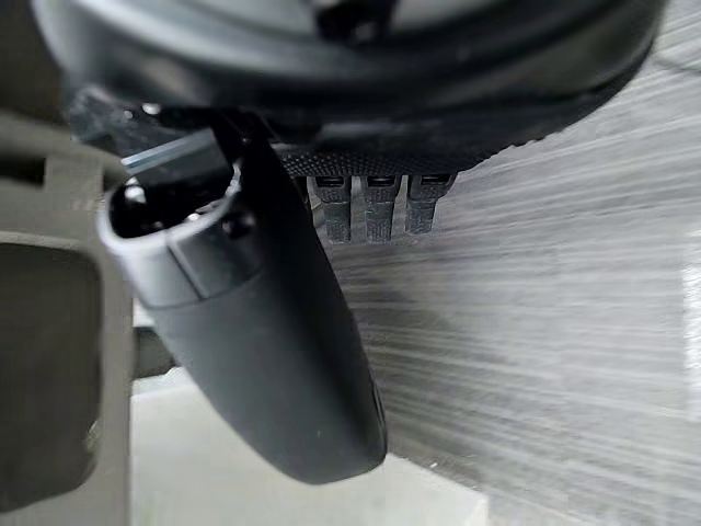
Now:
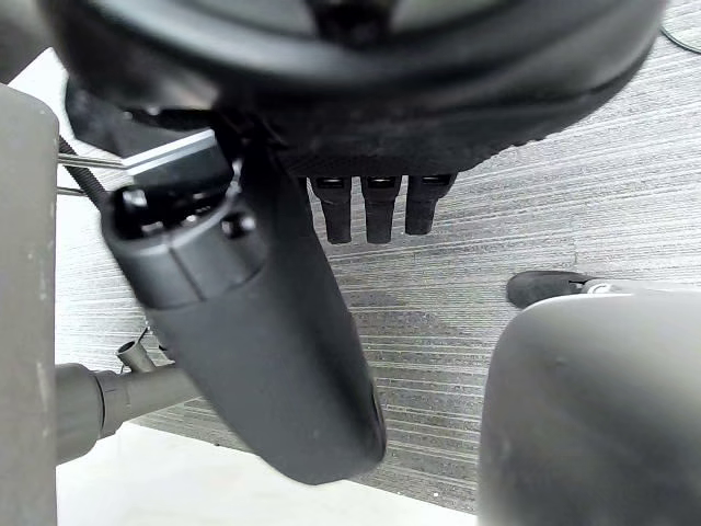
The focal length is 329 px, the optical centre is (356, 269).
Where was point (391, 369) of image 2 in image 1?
[404, 357]
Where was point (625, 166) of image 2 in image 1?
[606, 183]
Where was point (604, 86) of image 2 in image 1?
on the gripper
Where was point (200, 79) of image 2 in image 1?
on the gripper
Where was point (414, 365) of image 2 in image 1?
[422, 354]
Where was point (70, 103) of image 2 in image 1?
on the gripper
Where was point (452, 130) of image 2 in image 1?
on the gripper
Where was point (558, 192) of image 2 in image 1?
[543, 208]
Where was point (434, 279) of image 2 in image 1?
[439, 283]
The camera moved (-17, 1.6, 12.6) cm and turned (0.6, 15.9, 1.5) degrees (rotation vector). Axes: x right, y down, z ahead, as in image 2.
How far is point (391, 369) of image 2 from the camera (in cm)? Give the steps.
Same point in image 1: (404, 357)
Lens distortion: small
Corrected for the turn = (404, 357) rotated by (-0.6, -15.9, -1.5) degrees = (314, 360)
Disparity in x = 314 - 391 = -77 px
Pixels from centre = 314 - 356 = -42 px
Depth = (focal length × move right - pixels from centre × move ahead) / disparity = (329 × (-17) - (-42) × 12.6) / (-77) = (-5593 - (-529.2)) / (-77) = -5063.8 / (-77) = 65.8 cm
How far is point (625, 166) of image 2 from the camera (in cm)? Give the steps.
Same point in image 1: (606, 183)
Lens distortion: small
Corrected for the turn = (606, 183) rotated by (-0.6, -15.9, -1.5) degrees = (482, 194)
Disparity in x = 482 - 625 = -143 px
Pixels from centre = 482 - 356 = 126 px
Depth = (focal length × move right - pixels from centre × move ahead) / disparity = (329 × (-17) - 126 × 12.6) / (-143) = (-5593 - 1587.6) / (-143) = -7180.6 / (-143) = 50.2 cm
